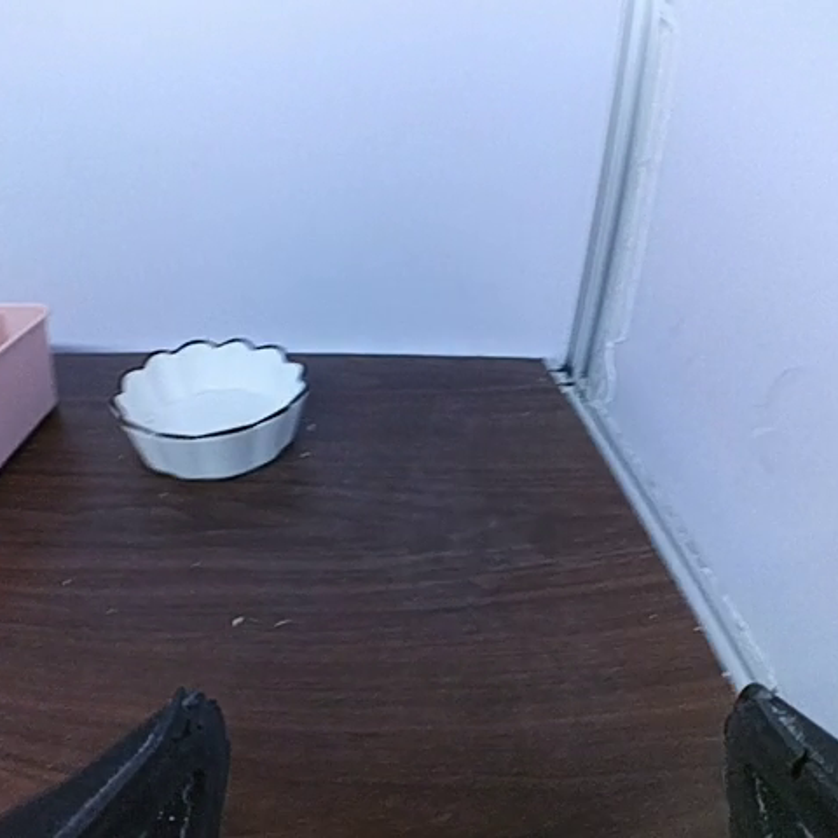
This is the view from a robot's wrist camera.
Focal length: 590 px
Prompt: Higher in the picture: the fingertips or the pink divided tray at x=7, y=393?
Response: the pink divided tray at x=7, y=393

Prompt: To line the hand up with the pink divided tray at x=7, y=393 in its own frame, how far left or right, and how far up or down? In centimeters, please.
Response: left: 34 centimeters; down: 4 centimeters

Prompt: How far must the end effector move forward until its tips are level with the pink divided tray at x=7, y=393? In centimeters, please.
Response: 26 centimeters

